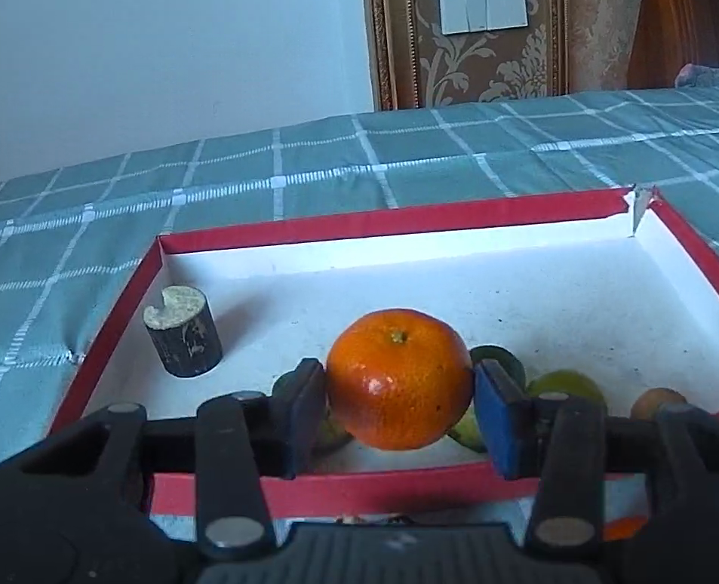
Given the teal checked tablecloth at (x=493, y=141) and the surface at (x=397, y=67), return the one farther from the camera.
The surface at (x=397, y=67).
